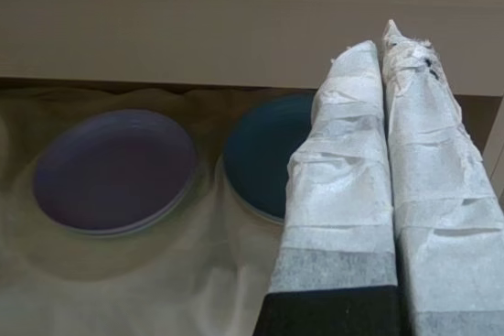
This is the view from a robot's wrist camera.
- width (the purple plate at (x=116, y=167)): 192 mm
